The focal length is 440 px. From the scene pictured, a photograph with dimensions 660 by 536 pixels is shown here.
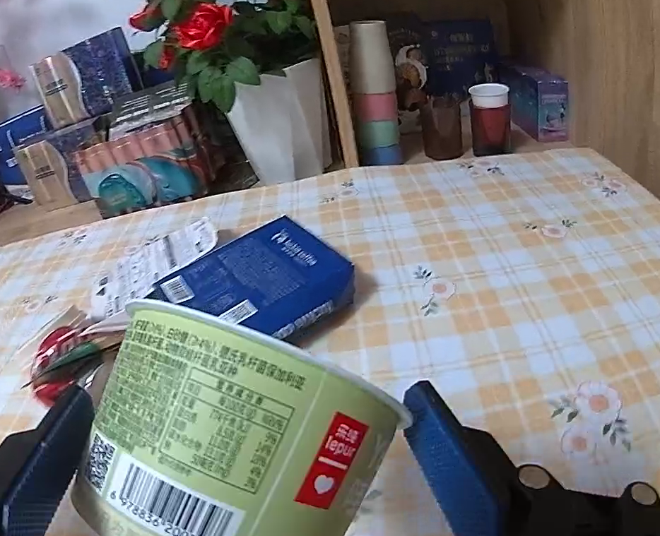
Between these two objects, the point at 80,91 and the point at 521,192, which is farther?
the point at 80,91

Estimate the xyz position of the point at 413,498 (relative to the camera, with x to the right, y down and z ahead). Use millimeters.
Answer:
(56, 137, 234)

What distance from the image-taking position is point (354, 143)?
1.984 feet

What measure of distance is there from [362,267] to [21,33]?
3.356 ft

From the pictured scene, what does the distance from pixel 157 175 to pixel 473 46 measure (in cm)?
65.8

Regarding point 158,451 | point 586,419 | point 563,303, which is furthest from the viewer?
point 563,303

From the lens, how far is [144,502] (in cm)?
7.1

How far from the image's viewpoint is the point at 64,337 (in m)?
0.319

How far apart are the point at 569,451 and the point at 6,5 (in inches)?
51.40

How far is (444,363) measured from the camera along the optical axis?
318 mm

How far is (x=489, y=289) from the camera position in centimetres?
37.9

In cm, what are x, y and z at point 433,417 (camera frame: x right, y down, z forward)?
(2.7, 3.6, 10.2)

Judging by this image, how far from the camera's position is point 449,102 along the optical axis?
0.655 meters

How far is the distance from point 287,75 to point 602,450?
0.559m

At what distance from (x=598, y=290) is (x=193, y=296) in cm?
37.2

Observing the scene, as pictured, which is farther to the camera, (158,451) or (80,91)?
(80,91)

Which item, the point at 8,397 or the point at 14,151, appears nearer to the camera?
the point at 8,397

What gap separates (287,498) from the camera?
77mm

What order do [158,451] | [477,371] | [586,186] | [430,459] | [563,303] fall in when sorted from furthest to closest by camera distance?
1. [586,186]
2. [563,303]
3. [477,371]
4. [430,459]
5. [158,451]

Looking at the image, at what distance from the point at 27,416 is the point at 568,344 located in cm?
47.2

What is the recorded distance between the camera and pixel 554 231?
43.7 cm

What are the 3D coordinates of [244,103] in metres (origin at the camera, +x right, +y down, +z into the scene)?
(-0.116, -0.235, 0.581)

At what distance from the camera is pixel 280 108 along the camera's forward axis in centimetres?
59.0
